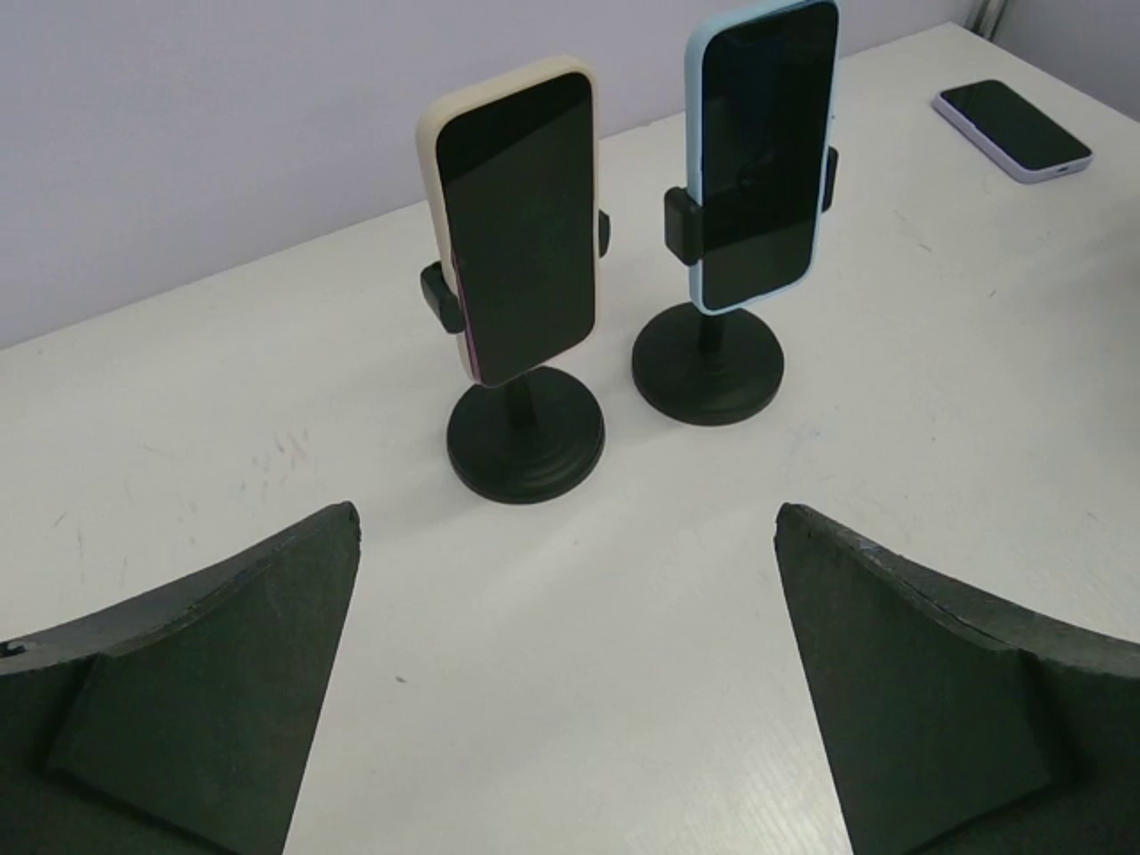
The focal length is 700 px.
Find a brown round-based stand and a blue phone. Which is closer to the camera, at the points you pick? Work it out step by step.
Brown round-based stand: pixel (706, 369), depth: about 50.5 cm
Blue phone: pixel (761, 61), depth: about 30.4 cm
Compare the depths: 30.4 < 50.5
Closer: blue phone
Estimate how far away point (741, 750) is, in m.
0.374
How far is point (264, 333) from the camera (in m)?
0.580
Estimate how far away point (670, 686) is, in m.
0.396
